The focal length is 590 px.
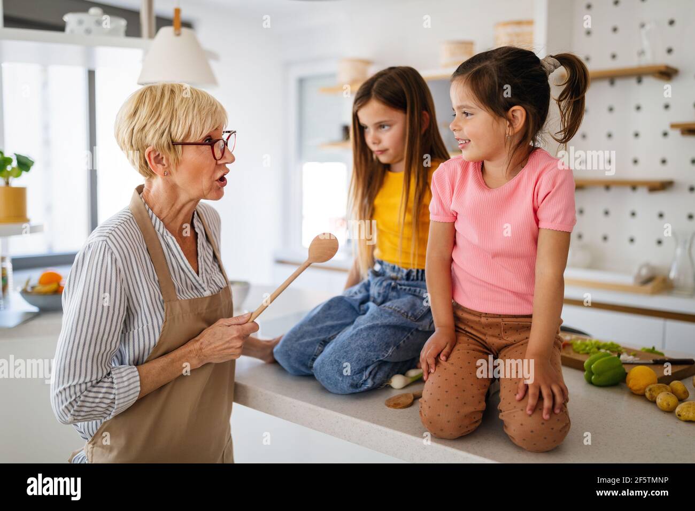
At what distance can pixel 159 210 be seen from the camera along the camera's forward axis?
1208mm

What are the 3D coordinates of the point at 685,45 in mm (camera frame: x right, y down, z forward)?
(1598, -995, 2803)

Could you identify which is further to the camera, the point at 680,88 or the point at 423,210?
the point at 680,88

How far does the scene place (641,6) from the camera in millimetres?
2895

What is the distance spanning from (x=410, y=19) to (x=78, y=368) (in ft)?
11.1

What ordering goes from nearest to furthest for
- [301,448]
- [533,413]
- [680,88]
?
[533,413] → [301,448] → [680,88]

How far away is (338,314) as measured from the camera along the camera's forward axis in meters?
1.44

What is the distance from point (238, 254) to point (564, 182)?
3560 millimetres

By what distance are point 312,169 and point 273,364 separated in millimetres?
3256

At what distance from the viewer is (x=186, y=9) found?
3930mm

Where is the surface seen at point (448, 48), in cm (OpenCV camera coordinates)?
(56, -114, 327)

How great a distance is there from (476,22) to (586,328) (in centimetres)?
191

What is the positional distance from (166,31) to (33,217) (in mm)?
2159

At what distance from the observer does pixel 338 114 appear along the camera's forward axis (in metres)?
4.37

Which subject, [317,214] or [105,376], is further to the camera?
[317,214]

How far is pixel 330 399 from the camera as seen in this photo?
1270 mm

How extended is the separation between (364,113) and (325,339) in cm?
58

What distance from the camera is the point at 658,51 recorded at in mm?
2801

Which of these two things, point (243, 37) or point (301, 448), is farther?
point (243, 37)

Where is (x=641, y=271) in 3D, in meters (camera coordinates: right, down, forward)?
(1.37, 0.08, 2.75)

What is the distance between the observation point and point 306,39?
4383 millimetres

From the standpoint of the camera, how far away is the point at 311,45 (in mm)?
4359

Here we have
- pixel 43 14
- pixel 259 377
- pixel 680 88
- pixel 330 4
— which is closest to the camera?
pixel 259 377
